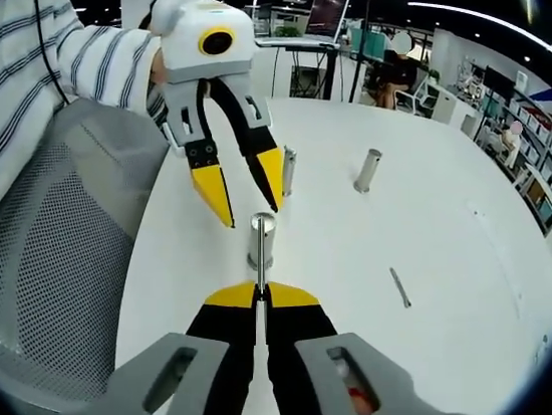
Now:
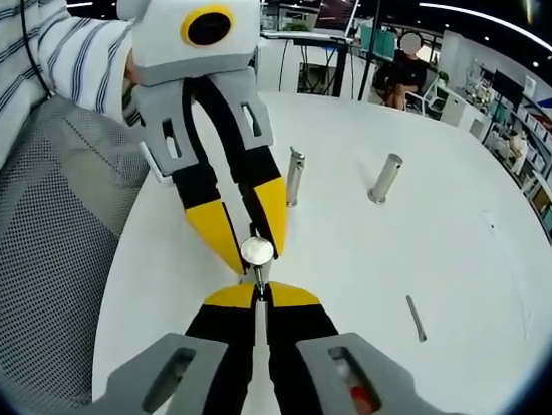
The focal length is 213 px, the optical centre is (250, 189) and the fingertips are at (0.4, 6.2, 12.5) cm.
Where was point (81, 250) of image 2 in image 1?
[100, 252]
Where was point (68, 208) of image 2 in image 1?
[87, 212]
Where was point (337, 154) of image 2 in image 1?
[325, 151]
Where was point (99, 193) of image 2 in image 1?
[114, 198]
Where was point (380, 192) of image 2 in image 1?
[364, 183]
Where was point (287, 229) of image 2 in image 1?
[282, 216]
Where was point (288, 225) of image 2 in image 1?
[283, 212]
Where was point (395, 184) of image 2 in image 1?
[377, 176]
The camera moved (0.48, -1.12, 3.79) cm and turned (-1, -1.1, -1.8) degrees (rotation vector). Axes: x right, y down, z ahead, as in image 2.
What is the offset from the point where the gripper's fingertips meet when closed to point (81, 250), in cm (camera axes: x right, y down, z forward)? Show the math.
In image 1: (100, 252)
Lens distortion: too large to triangulate
Depth by eye ≈ 17.5 cm
Right of the camera ≈ -19.0 cm
Down from the camera ≈ 6.8 cm
From the fingertips = (right, down, depth) − fingertips = (-19.0, 6.8, 17.5) − (0.4, 6.2, 12.5) = (-19.4, 0.6, 5.0) cm
Between the fingers? no
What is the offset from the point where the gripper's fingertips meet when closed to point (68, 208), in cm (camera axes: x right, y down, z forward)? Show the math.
In image 1: (87, 212)
Lens distortion: too large to triangulate
Depth by eye ≈ 17.6 cm
Right of the camera ≈ -20.8 cm
Down from the camera ≈ 2.1 cm
From the fingertips = (right, down, depth) − fingertips = (-20.8, 2.1, 17.6) − (0.4, 6.2, 12.5) = (-21.2, -4.1, 5.1) cm
Between the fingers? no
